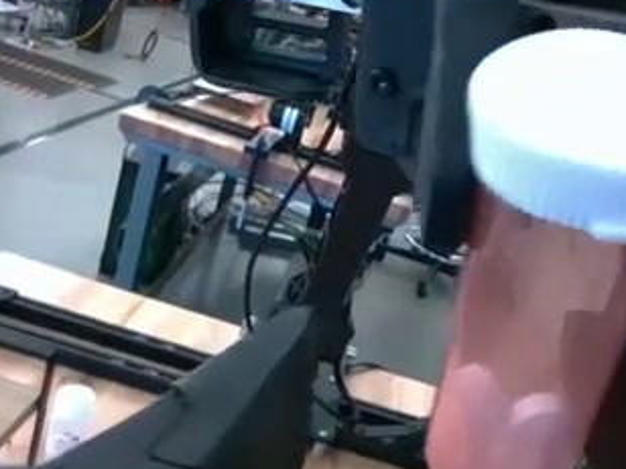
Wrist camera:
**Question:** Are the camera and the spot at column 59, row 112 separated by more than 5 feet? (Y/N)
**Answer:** Y

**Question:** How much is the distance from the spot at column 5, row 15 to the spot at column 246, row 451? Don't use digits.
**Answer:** nineteen feet

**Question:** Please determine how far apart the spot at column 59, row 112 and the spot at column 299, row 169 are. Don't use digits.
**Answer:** nine feet

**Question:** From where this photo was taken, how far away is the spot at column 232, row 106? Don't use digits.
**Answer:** seven feet

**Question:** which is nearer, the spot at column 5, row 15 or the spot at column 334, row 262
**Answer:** the spot at column 334, row 262

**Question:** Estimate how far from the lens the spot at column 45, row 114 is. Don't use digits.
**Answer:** thirteen feet

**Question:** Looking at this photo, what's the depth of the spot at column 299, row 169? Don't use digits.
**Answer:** six feet

